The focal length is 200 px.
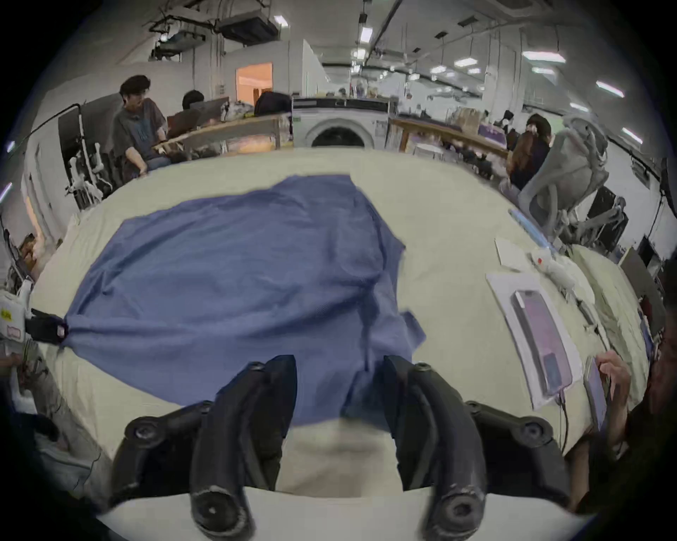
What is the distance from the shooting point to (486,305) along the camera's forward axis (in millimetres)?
219

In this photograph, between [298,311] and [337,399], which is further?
[298,311]

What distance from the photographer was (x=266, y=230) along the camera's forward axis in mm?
297

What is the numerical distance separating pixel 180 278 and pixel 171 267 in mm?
37

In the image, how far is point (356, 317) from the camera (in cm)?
18.5

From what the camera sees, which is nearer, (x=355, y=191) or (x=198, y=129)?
(x=355, y=191)

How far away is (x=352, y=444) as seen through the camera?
11.5 centimetres

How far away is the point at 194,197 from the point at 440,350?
0.62 metres

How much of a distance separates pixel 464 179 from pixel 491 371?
798 mm

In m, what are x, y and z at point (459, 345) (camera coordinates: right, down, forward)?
(0.131, 0.081, 0.182)

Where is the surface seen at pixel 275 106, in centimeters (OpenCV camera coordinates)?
(-36.8, -96.0, 87.9)

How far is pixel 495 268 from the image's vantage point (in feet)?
0.89

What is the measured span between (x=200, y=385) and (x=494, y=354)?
0.991ft

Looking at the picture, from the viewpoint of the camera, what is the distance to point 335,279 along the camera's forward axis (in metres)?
0.23

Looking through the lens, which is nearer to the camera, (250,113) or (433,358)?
(433,358)

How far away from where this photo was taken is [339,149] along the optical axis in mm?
823

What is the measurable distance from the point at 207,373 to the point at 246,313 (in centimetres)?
7.6

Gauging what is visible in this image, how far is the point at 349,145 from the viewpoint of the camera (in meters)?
1.13

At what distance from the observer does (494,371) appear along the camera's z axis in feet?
0.51

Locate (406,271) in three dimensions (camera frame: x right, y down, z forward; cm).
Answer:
(9.1, 0.0, 25.7)

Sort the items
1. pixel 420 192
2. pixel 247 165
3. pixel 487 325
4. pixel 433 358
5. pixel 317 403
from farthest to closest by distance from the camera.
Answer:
pixel 247 165
pixel 420 192
pixel 487 325
pixel 433 358
pixel 317 403

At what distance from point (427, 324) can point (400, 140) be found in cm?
132.1

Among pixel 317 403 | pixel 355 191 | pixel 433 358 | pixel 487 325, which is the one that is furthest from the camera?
pixel 355 191
